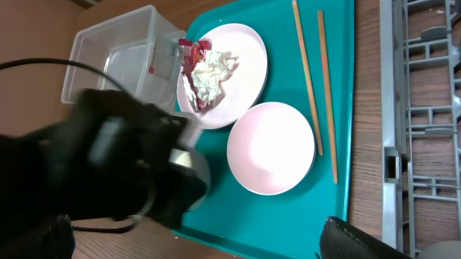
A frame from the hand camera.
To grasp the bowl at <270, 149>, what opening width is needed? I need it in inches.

Somewhere near 4.5 inches.

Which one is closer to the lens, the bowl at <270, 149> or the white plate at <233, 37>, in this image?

Closer: the bowl

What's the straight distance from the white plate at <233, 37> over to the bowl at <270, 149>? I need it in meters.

It comes to 0.206 meters.

